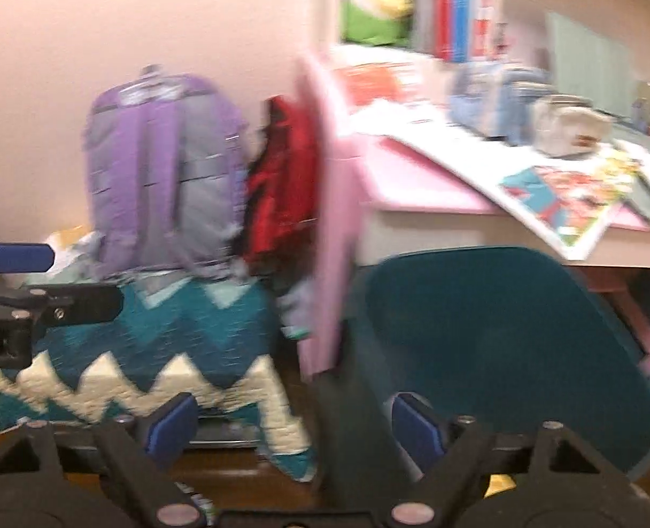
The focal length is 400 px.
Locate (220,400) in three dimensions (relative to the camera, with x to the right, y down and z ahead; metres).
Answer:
(-0.188, 0.244, 0.670)

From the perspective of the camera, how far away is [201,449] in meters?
0.865

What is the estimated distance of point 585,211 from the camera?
1.208 feet

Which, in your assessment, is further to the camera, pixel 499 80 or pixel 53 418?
pixel 53 418

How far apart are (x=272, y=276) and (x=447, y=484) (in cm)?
69.4

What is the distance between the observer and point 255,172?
82.6 centimetres

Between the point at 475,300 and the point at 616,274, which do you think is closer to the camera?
the point at 475,300

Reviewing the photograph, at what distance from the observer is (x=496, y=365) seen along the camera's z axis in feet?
1.297

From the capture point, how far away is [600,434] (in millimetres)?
265

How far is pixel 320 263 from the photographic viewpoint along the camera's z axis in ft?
1.755

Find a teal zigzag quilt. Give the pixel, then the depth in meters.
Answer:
(156, 350), 0.643 meters

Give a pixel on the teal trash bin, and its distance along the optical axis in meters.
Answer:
(503, 350), 0.384 meters

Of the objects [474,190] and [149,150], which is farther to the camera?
[149,150]

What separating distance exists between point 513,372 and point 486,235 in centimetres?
15.4

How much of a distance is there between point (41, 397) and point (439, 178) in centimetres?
77.7

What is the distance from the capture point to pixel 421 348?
381mm

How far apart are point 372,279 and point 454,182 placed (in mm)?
201

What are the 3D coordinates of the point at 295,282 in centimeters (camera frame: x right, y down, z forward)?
(-5.8, 3.8, 79.8)

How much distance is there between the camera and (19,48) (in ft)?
2.044
